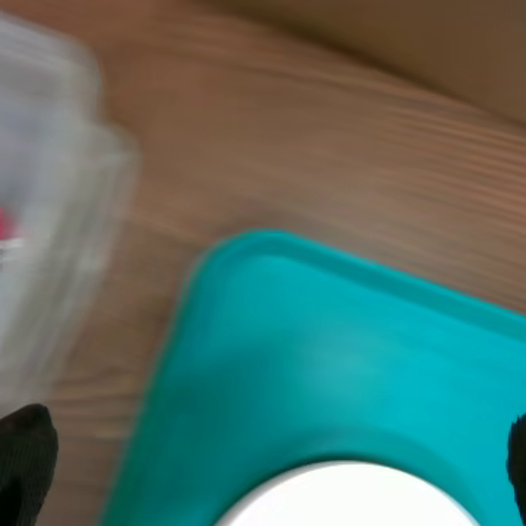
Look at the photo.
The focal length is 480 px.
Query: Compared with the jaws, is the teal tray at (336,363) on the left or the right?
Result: right
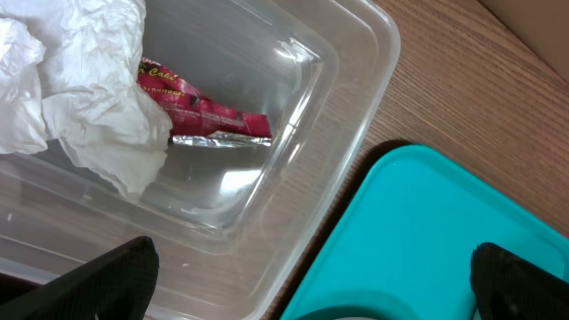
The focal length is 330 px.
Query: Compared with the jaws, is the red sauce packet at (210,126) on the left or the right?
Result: left
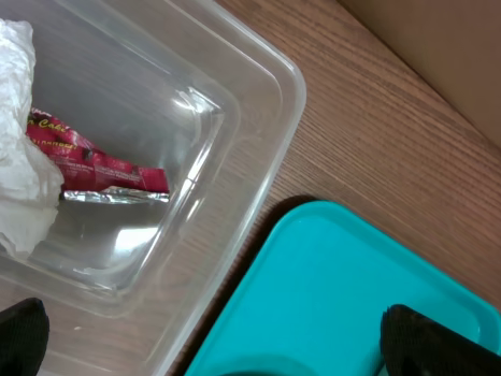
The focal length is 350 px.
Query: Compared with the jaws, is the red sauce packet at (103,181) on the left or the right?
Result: left
